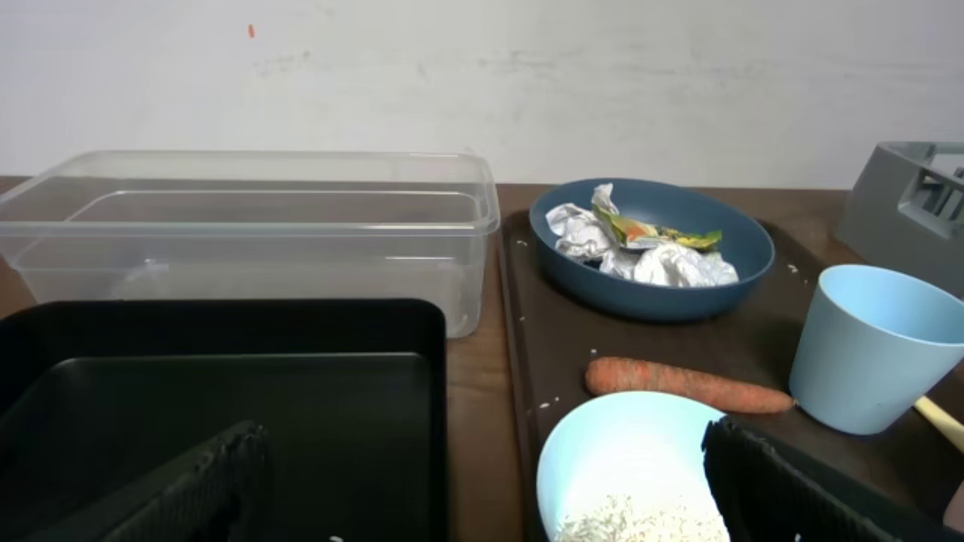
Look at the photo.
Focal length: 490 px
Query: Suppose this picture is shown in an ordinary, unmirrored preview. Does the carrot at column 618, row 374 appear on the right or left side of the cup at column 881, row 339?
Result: left
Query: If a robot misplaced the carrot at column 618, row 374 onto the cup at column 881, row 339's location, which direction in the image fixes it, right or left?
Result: left
